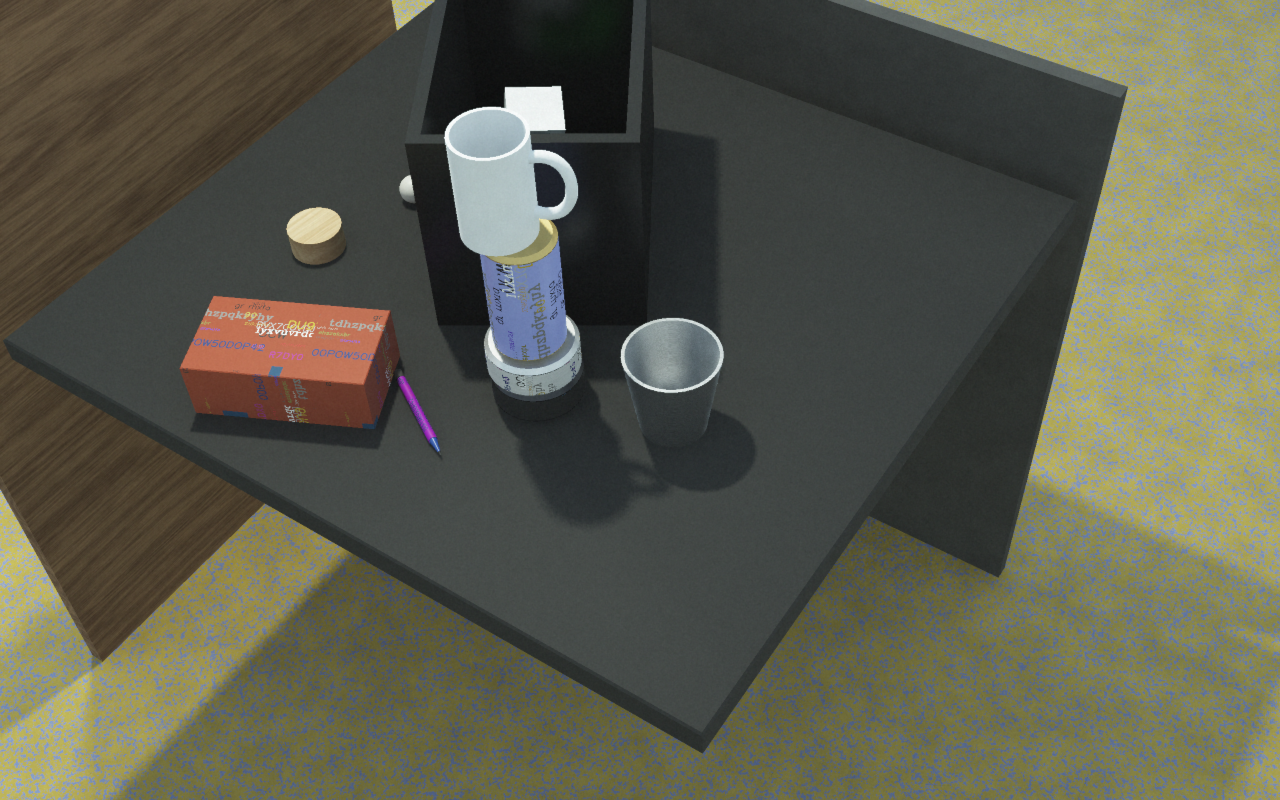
What depth does the camera see the mug at (500, 181) at (feet)?
Answer: 3.9 feet.
how far between the mug at (500, 181) and the can at (527, 298)
Use feet.
Answer: 0.4 feet.
Which object lies further away from the lens, the can at (527, 298) or the surface at (566, 104)?
Answer: The surface at (566, 104).
Quick check: how far is the pen at (416, 409) from the cup at (672, 367) (feet)?
Answer: 0.8 feet.
what is distance of the pen at (416, 409) to the camera
Use feet.
Answer: 4.5 feet.
Need the closer of the surface at (280, 529) and the cup at (672, 367) to the camera.
Answer: The cup at (672, 367).
depth check: the surface at (219, 495) vs the surface at (374, 343), which is farther
Answer: The surface at (219, 495).
